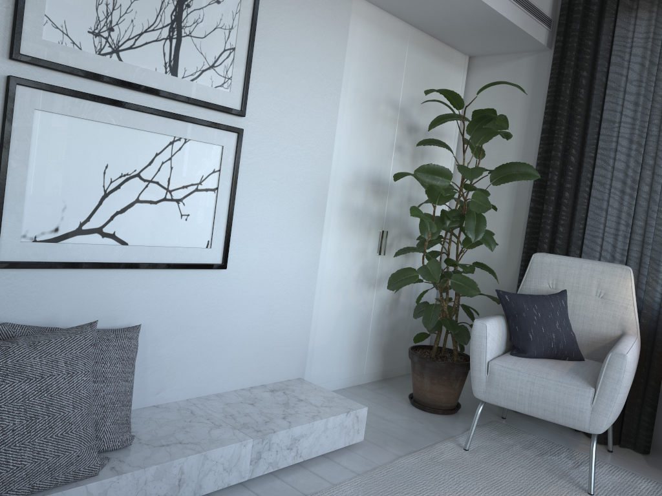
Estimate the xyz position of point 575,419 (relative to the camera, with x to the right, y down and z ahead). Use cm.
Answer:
(90, 72, 211)

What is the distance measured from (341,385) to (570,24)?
2.17 metres

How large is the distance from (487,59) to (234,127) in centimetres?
186

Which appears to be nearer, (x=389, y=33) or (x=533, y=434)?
(x=533, y=434)

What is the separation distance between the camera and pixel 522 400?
2214 mm

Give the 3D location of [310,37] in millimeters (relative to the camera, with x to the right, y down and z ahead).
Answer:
(-82, -758, 2316)

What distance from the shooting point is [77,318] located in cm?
176

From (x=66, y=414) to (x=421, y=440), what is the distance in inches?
57.6

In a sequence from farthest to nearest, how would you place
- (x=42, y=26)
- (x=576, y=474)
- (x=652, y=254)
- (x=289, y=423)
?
1. (x=652, y=254)
2. (x=576, y=474)
3. (x=289, y=423)
4. (x=42, y=26)

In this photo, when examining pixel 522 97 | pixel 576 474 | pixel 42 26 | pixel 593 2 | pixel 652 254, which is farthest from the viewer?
pixel 522 97

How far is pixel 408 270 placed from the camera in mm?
2666

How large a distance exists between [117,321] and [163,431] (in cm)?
38

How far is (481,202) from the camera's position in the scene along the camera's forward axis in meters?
2.45

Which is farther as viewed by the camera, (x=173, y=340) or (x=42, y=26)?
(x=173, y=340)

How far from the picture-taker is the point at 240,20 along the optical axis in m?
2.04

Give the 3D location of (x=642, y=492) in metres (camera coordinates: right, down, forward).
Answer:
(1.17, 1.00, 2.14)

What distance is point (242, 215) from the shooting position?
217cm

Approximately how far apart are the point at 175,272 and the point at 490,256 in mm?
1892

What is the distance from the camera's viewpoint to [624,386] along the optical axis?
80.7 inches

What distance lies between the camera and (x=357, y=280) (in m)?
2.88

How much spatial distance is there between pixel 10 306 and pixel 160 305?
1.55 feet

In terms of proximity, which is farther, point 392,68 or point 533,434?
point 392,68

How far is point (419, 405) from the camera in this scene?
2.73 metres
